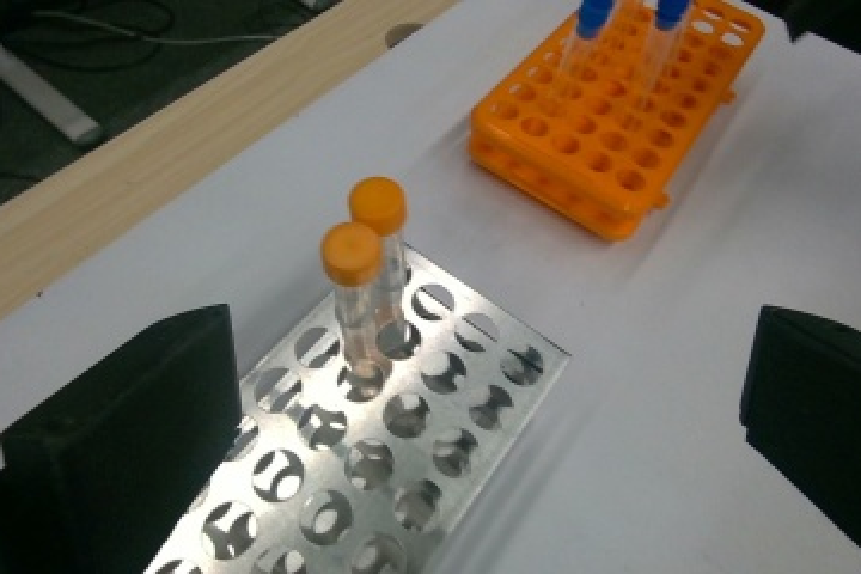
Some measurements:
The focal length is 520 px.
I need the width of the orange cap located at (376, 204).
2.0 centimetres
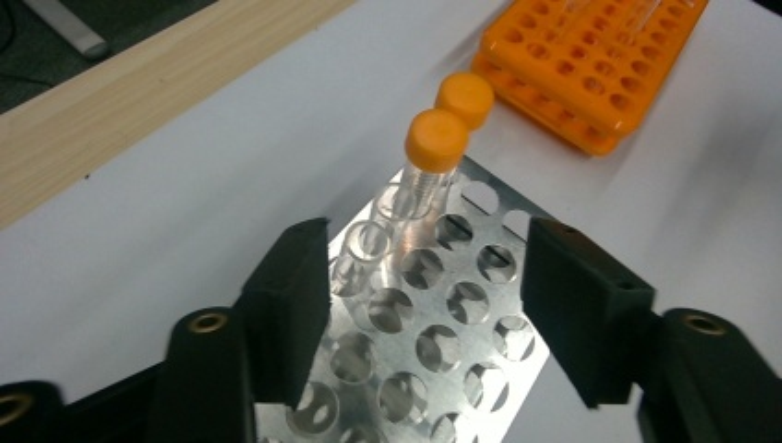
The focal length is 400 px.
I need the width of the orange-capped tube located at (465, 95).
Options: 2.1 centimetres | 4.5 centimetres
2.1 centimetres
